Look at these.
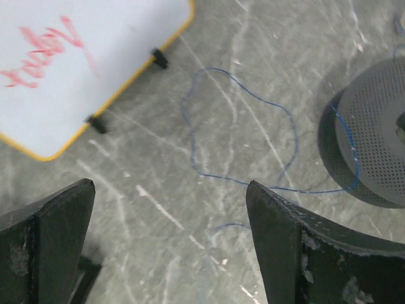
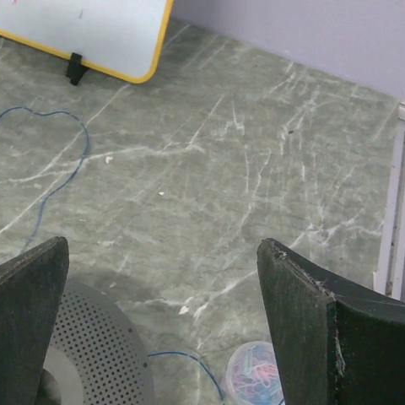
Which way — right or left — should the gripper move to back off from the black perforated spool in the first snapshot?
Left

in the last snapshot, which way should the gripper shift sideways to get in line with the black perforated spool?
Left

